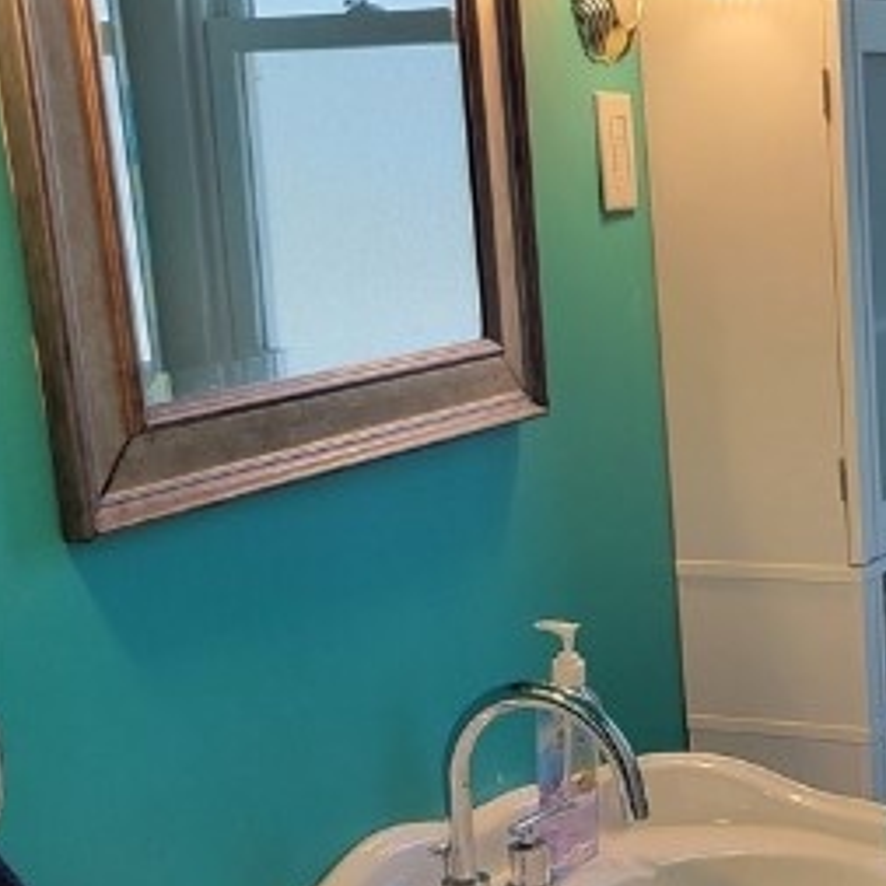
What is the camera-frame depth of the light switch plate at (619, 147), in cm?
200.2
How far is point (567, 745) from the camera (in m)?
1.832
